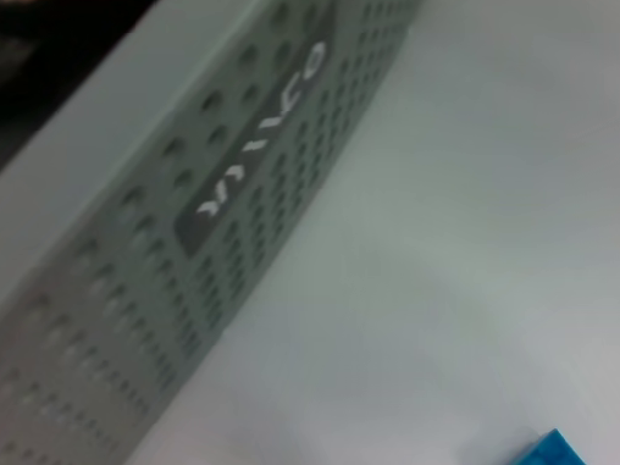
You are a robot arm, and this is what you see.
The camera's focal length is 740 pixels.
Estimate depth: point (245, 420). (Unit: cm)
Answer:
About 22.4 cm
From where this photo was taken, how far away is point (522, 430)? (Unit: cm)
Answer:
About 22.8 cm
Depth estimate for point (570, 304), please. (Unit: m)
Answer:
About 0.244 m
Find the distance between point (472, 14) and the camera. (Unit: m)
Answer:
About 0.285 m
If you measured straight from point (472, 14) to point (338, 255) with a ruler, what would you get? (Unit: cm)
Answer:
About 11.1 cm
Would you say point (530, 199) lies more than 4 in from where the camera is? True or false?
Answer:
True
